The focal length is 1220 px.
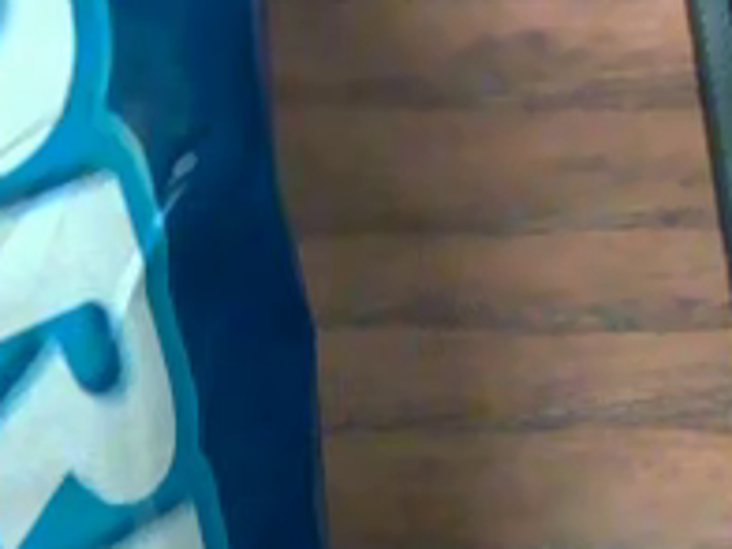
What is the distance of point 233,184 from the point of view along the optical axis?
0.085m

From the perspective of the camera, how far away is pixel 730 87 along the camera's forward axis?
0.423ft

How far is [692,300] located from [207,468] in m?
0.066

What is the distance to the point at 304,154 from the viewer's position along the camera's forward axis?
0.121 metres

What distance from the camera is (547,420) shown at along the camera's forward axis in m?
0.126

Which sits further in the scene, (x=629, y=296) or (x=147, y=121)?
(x=629, y=296)

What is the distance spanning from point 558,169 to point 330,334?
2.9cm

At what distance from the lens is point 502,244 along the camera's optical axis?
126 mm

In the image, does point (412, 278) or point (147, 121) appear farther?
point (412, 278)

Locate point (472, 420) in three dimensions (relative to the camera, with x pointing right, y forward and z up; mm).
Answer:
(10, 125, -14)

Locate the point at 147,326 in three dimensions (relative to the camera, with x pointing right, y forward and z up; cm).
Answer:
(-1.5, 8.0, -0.3)

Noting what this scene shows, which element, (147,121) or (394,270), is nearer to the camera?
(147,121)

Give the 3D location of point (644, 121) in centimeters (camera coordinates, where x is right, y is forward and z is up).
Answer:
(2.7, 13.0, 1.6)

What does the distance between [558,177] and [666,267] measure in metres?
0.014

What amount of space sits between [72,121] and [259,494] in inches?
1.11

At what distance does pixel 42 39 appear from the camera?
79 millimetres

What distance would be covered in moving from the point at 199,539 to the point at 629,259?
0.064 meters

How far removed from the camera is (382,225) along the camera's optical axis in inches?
4.84

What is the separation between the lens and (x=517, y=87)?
127 mm

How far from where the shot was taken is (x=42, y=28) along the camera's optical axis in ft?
0.260

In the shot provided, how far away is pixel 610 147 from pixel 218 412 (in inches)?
2.44
